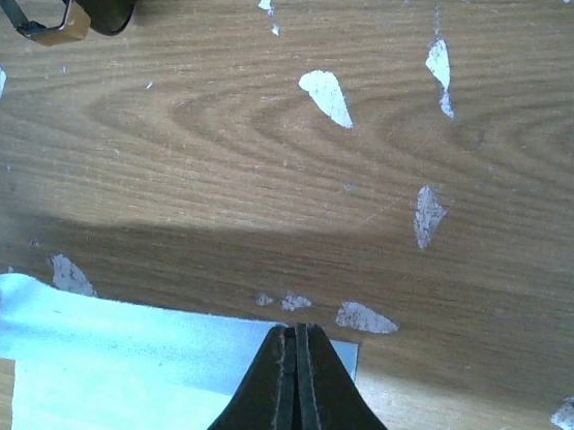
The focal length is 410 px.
point (568, 317) or point (206, 33) in front: point (568, 317)
point (398, 53) / point (282, 105) distance: 3.9 centimetres
direct distance point (568, 317)–point (400, 409): 5.4 centimetres
distance between point (206, 33) and point (414, 246): 9.8 centimetres
